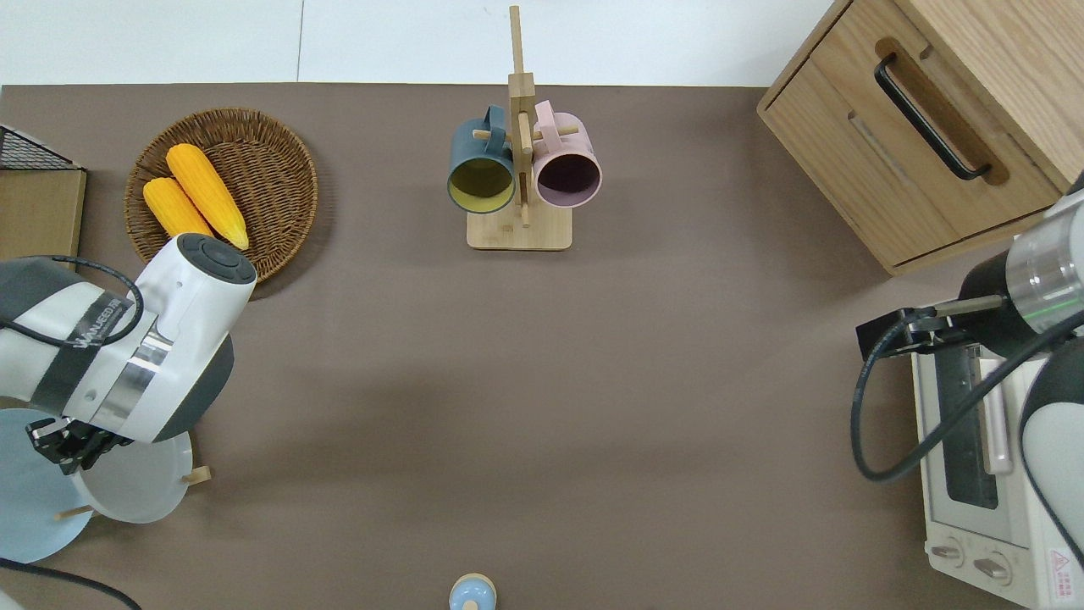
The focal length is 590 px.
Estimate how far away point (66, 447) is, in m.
0.616
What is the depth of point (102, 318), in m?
0.432
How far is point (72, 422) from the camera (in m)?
0.581
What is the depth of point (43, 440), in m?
0.570
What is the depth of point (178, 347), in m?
0.460
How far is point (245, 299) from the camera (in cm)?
52.5
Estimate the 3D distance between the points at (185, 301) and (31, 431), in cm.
25.8
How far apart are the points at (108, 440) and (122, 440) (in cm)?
2.5
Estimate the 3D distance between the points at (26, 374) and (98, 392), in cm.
4.3
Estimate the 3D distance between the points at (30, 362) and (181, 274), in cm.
11.5
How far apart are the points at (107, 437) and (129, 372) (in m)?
0.276
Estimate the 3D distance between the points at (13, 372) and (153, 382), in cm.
8.1
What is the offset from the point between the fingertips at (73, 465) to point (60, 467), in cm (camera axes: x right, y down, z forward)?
0.4, -0.4, -2.3
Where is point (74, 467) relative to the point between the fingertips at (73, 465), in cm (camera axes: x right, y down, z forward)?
1.6, -0.3, -1.9
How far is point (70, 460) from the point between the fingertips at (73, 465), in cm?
3.4
